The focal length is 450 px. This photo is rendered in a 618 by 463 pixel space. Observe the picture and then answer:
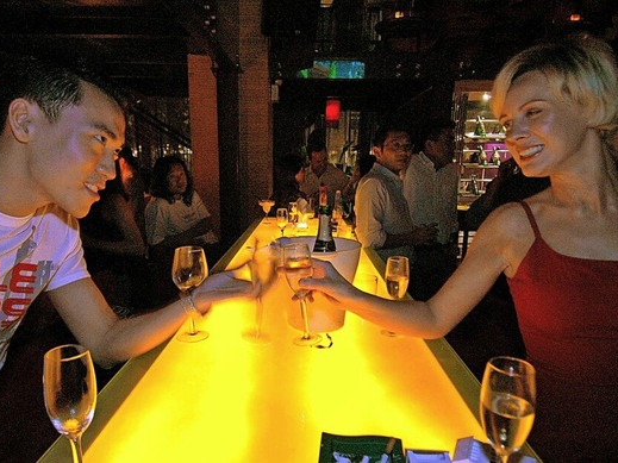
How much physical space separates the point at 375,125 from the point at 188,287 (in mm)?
10583

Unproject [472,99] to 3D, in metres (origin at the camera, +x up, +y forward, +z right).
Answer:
(2.17, 7.54, 2.67)

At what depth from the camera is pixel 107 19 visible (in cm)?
639

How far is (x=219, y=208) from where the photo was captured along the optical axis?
265 inches

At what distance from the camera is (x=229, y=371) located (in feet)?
3.82

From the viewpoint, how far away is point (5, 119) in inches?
47.7

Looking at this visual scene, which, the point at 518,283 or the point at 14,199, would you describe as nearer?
the point at 14,199

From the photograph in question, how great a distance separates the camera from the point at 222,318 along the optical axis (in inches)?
60.5

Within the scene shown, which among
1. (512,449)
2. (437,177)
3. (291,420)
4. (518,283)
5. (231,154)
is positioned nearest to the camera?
(512,449)

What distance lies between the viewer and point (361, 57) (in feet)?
26.4

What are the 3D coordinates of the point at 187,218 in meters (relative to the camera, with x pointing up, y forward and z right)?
(0.13, 4.48, -1.21)

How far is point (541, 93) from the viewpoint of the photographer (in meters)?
1.34

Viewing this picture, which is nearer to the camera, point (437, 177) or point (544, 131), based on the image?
point (544, 131)

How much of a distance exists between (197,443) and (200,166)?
632 cm

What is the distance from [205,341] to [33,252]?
59 centimetres

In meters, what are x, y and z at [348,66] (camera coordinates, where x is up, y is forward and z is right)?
(2.95, 8.12, 0.69)

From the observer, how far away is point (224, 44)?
5.53 metres

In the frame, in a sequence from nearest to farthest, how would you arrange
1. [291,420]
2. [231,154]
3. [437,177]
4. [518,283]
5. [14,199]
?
[291,420], [14,199], [518,283], [437,177], [231,154]

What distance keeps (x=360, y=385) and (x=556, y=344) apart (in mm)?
685

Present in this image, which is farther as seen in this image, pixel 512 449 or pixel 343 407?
pixel 343 407

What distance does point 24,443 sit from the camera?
8.19 feet

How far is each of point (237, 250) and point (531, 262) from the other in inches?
64.4

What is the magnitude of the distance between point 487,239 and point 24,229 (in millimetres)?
1436
